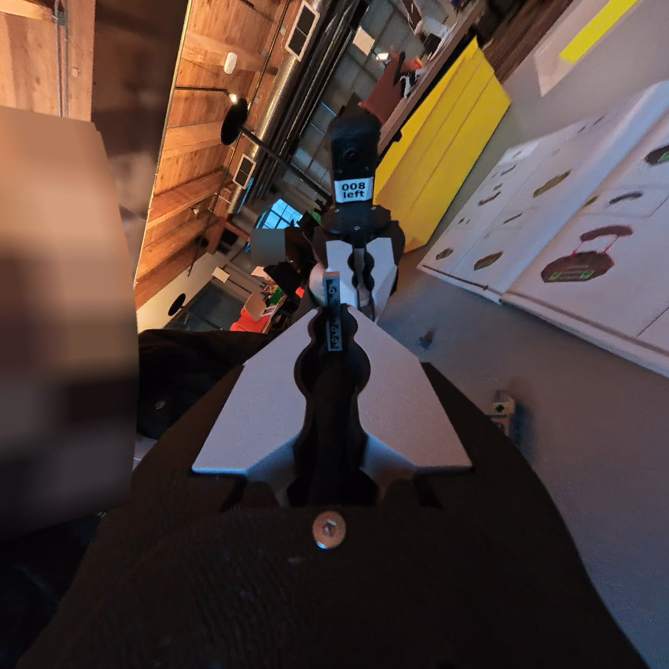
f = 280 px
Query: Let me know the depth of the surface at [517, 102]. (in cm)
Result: About 41.1 cm
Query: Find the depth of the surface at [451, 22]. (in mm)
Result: About 4522 mm
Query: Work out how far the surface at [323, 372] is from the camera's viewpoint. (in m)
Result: About 0.423 m
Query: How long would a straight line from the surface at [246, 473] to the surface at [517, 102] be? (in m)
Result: About 0.585 m
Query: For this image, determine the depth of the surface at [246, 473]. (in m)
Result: About 0.063 m
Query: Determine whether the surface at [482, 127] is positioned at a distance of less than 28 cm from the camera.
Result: No
